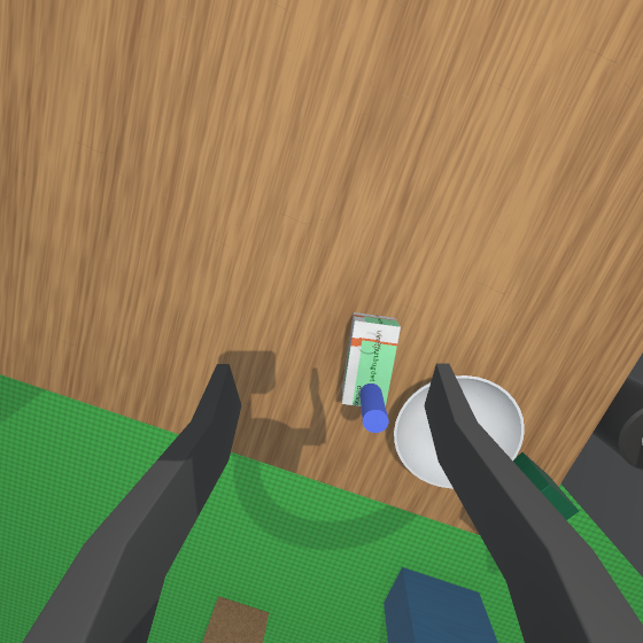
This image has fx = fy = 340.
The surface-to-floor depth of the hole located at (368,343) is 4 millimeters.
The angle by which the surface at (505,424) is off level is 47°.
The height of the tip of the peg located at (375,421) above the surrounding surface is 58 millimeters.
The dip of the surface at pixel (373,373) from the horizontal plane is 0°.
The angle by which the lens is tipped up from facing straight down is 15°.
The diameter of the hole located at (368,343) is 24 millimeters.
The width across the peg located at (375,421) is 24 millimeters.
